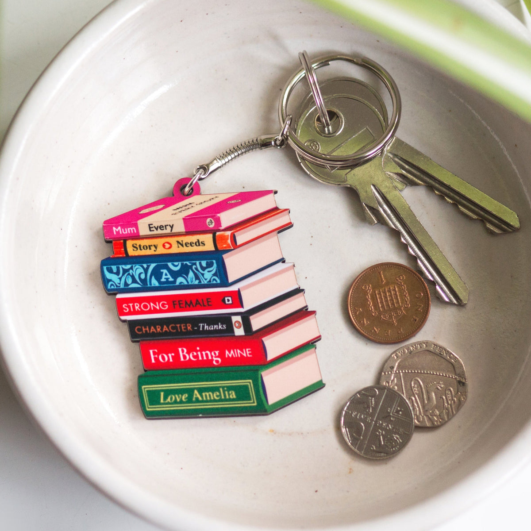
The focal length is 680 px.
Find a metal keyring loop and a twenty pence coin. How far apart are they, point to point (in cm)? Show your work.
Metal keyring loop: pixel (361, 153), depth ≈ 16.5 cm
Twenty pence coin: pixel (427, 381), depth ≈ 16.4 cm
Gap across the image ≈ 5.7 cm
Depth gap = 16.5 - 16.4 = 0.1 cm
Total distance = sqrt(gap across the image^2 + depth gap^2) = sqrt(5.7^2 + 0.1^2) = 5.7 cm
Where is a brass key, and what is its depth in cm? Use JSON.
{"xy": [385, 169], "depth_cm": 16.8}
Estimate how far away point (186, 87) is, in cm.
17.3
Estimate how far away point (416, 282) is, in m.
0.167
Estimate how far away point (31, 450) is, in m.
0.175
